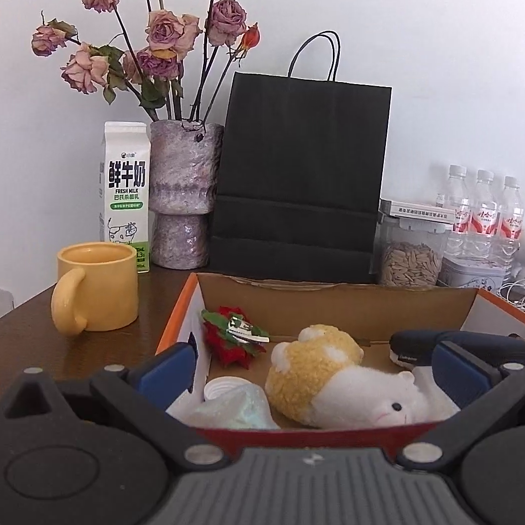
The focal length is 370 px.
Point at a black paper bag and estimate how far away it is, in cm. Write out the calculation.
Position in the image: (304, 148)
Opposite edges: (221, 154), (381, 173)
Span in pixels = √((381 - 221)² + (173 - 154)²) = 161 px
Real span ≈ 24.9 cm
Distance from the camera = focal length · real span / span in pixels = 370 · 24.9 / 161 = 57.2 cm
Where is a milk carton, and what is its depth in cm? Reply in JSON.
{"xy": [125, 143], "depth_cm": 48.8}
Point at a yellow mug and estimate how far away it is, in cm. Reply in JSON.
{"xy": [95, 295], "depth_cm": 33.2}
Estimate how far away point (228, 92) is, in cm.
61.6
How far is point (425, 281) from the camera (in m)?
0.599
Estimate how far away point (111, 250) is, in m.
0.399
